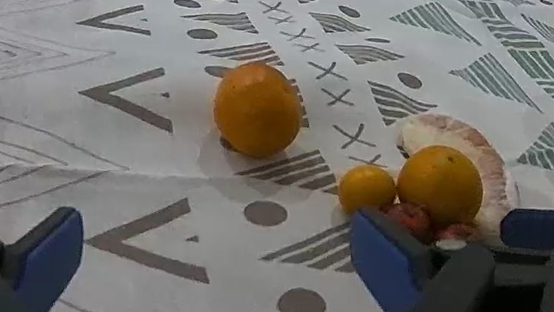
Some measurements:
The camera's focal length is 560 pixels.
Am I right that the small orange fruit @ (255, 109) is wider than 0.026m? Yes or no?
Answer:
Yes
